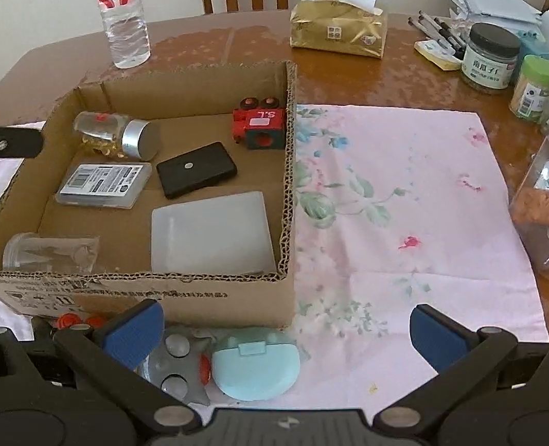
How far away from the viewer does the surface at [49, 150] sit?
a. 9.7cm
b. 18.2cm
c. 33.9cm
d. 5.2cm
c

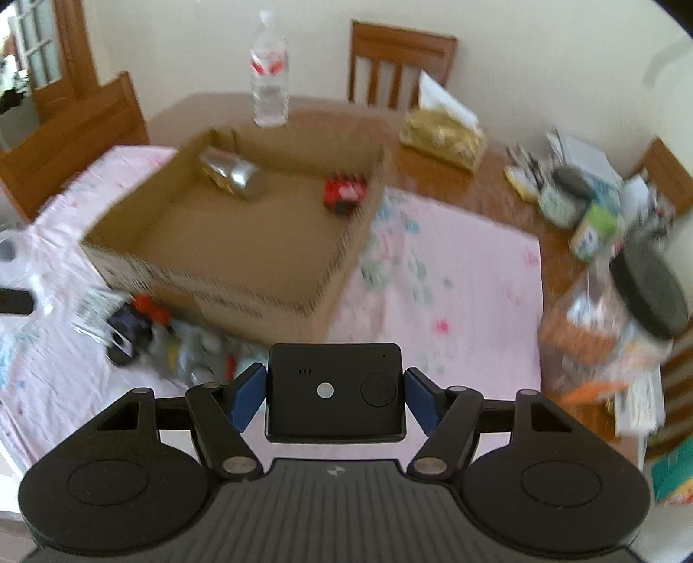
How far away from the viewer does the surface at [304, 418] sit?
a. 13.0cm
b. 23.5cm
a

